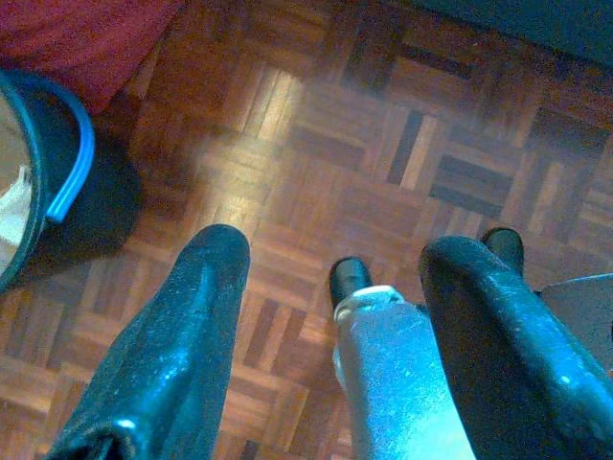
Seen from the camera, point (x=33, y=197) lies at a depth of 36 cm.
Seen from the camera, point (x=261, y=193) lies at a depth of 65 cm.
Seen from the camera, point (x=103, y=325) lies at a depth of 66 cm.
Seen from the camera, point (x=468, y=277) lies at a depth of 8 cm.
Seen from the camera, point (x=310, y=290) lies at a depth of 65 cm.
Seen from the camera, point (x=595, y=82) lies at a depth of 62 cm.
